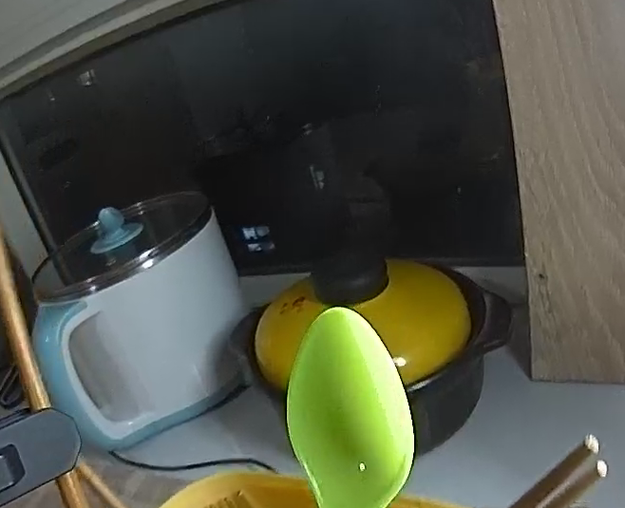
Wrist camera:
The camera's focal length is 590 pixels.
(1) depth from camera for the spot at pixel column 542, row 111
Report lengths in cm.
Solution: About 33.6 centimetres.
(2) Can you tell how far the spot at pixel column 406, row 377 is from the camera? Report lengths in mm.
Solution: About 329 millimetres.
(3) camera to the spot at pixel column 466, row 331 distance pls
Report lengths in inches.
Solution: About 14.1 inches.
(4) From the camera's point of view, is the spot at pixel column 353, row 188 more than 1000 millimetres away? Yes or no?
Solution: No.
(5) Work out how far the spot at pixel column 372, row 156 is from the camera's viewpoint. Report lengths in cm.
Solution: About 51.7 centimetres.
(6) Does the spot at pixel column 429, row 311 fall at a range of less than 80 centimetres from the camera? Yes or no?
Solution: Yes.
